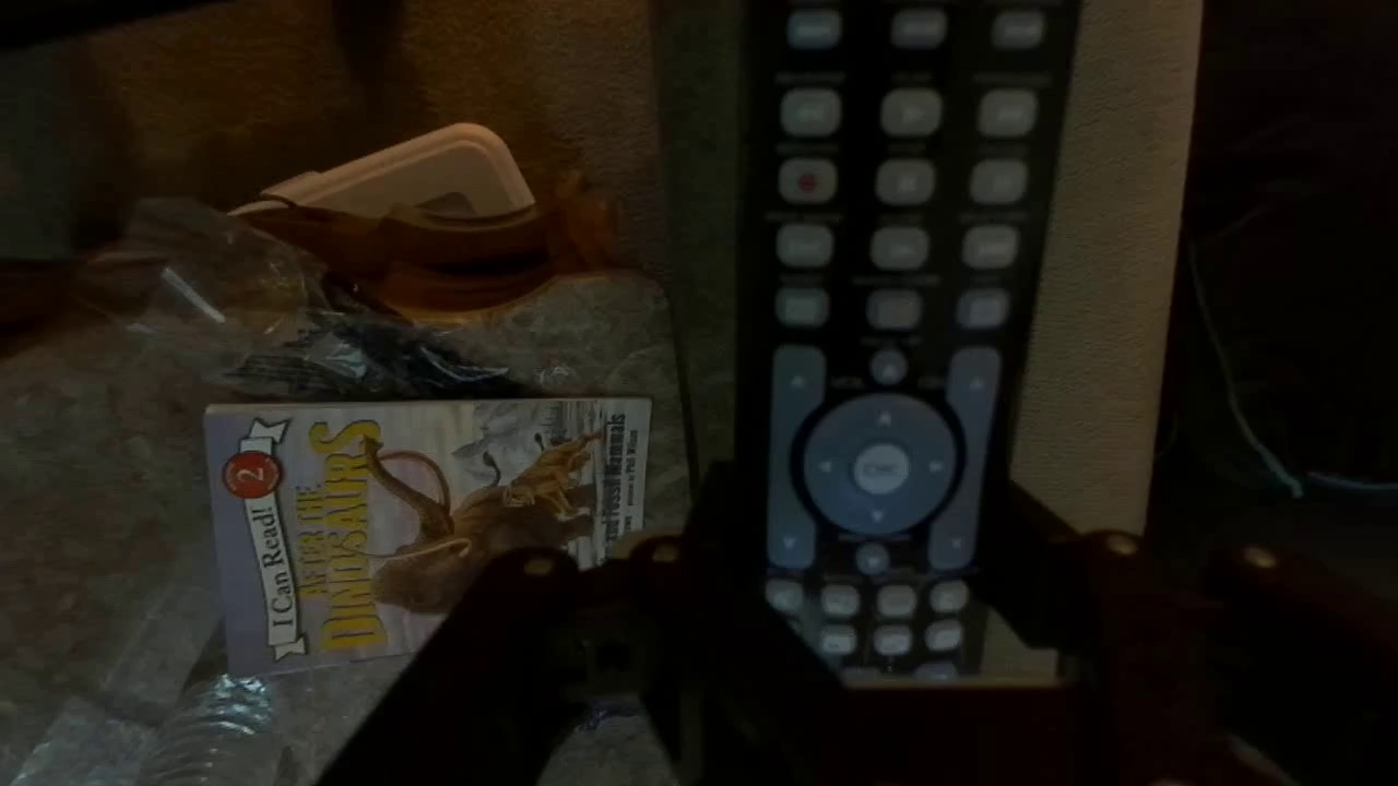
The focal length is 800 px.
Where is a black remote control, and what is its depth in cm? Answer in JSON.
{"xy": [904, 91], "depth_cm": 12.3}
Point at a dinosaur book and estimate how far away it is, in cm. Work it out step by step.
Location: (376, 495)
Edge pixels: (215, 540), (629, 532)
Size in the image = sqrt((629 - 215)**2 + (540 - 532)**2) = 414 px
Physical size ~ 22.4 cm
Depth = focal length * physical size / size in the image = 800 * 22.4 / 414 = 43.3 cm
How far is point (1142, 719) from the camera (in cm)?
7.9
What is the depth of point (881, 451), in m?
0.143
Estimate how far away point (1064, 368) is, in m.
0.385
